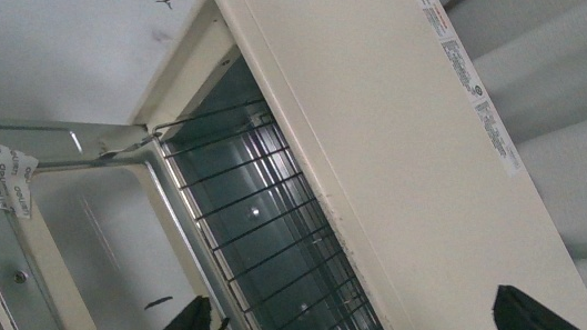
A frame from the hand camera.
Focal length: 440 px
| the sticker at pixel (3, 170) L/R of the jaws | Left |
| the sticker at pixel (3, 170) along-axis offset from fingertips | 10.4 centimeters |
